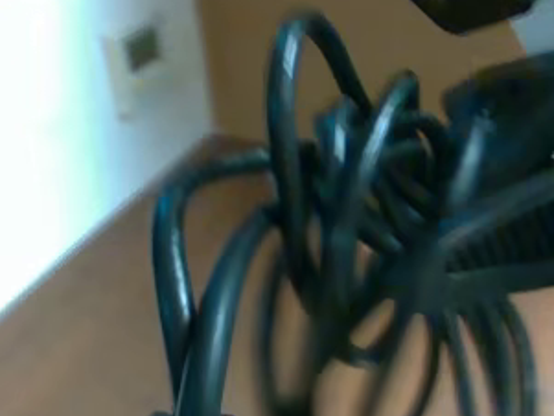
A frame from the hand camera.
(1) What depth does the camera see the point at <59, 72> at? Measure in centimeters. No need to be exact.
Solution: 76 cm.
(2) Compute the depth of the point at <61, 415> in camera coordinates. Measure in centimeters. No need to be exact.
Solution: 60 cm.
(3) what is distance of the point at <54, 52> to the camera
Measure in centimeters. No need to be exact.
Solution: 74 cm.
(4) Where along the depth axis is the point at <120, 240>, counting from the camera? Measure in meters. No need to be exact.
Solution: 0.86 m.
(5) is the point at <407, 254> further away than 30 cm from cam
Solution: No.
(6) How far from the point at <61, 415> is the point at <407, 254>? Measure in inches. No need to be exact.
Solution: 21 in.
